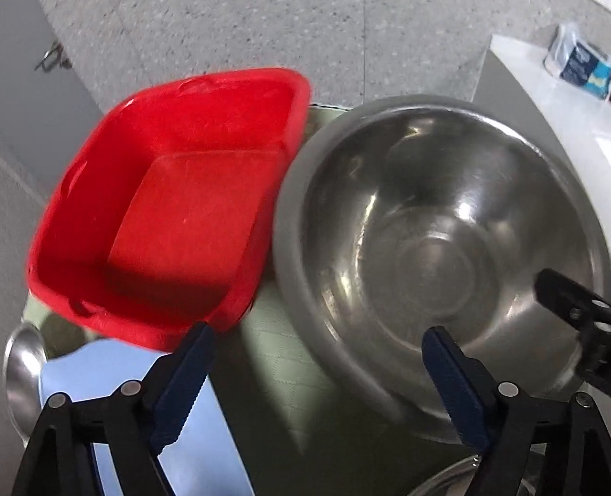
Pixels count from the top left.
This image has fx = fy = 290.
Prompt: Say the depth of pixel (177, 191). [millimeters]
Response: Around 355 millimeters.

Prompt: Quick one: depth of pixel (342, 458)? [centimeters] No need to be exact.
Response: Approximately 19 centimeters.

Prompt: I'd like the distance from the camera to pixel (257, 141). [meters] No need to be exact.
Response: Somewhere near 0.35 meters.

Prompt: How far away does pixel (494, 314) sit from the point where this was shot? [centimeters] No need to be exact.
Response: It's about 20 centimeters away.

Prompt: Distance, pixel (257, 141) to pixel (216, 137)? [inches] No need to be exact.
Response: About 2 inches apart.

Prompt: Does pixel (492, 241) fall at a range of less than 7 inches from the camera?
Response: no

